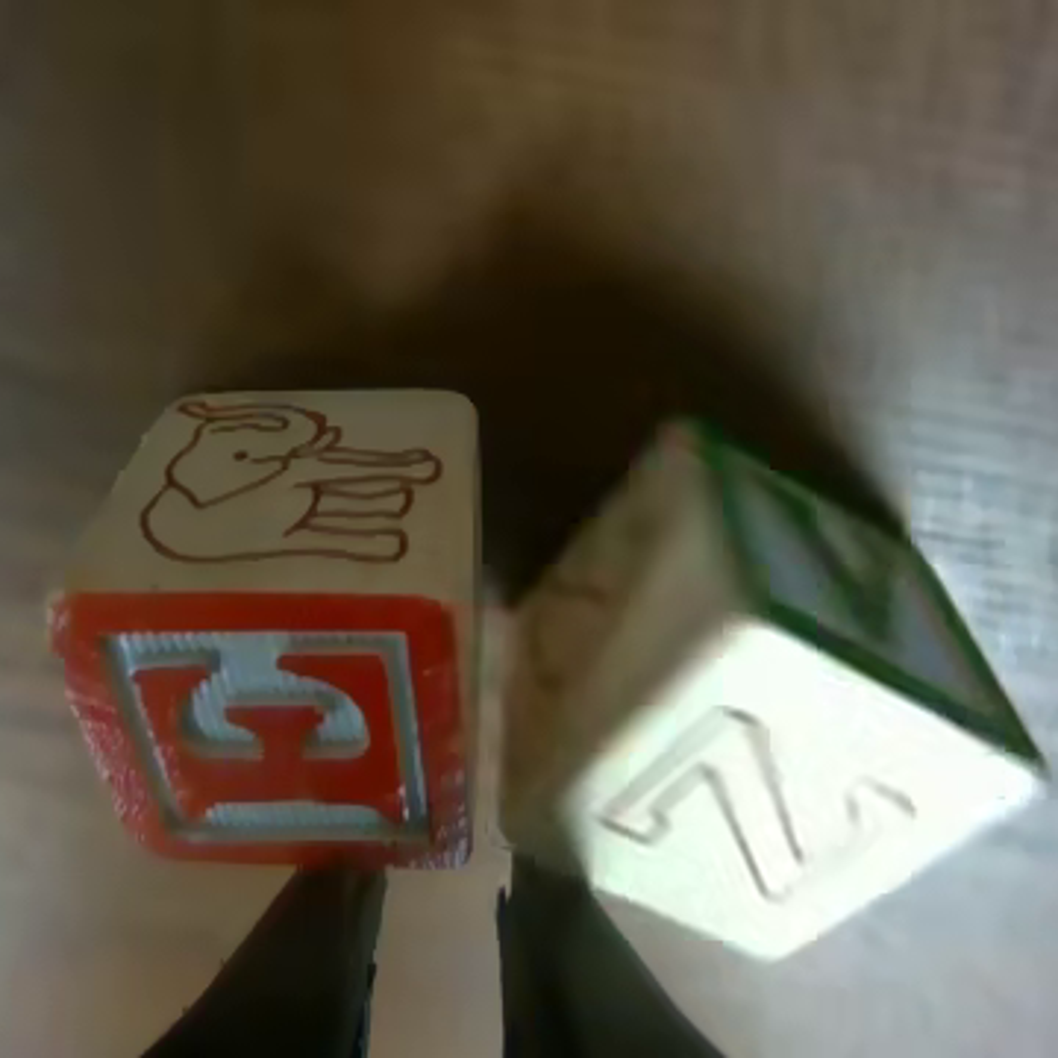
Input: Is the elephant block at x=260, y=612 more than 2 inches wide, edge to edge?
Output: No
